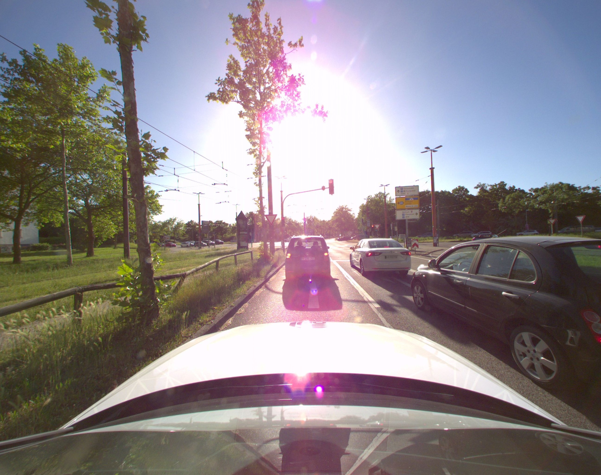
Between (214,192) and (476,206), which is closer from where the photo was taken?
(214,192)

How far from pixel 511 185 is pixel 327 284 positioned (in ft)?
251

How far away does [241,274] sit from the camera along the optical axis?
740 cm

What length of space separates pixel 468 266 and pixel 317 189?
1477cm

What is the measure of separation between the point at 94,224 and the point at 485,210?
8461 cm

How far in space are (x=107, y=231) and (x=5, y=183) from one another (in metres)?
10.8

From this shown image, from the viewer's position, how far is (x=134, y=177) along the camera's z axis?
3585mm

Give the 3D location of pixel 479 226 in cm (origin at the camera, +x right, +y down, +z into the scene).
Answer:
(4690, -243, 6038)

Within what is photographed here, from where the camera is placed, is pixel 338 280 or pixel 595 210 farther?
pixel 595 210

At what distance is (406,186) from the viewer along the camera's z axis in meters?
22.1

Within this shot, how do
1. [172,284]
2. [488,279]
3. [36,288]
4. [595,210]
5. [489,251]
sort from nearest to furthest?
[488,279], [489,251], [172,284], [36,288], [595,210]

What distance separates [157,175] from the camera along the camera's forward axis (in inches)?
150

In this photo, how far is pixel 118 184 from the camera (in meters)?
23.9

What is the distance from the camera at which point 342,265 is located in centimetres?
1219

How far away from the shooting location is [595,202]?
50450mm

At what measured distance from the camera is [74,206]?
26848mm

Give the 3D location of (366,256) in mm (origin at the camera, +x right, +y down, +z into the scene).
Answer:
(2359, 759, 8556)

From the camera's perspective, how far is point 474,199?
204 ft

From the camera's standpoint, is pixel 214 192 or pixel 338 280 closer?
pixel 338 280

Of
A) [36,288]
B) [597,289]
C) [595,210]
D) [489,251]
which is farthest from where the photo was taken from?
[595,210]

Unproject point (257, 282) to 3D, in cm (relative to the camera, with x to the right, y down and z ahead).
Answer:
(-147, 144, 703)

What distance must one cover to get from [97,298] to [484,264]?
27.5 feet

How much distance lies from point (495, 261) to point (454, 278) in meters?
0.60
